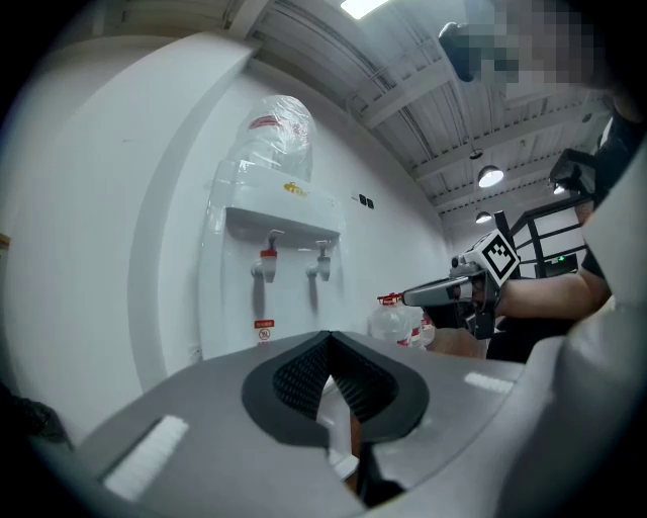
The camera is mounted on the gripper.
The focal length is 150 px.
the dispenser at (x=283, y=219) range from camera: 10.5 inches
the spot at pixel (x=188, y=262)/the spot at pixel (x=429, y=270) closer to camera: the spot at pixel (x=188, y=262)
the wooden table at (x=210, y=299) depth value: not in view
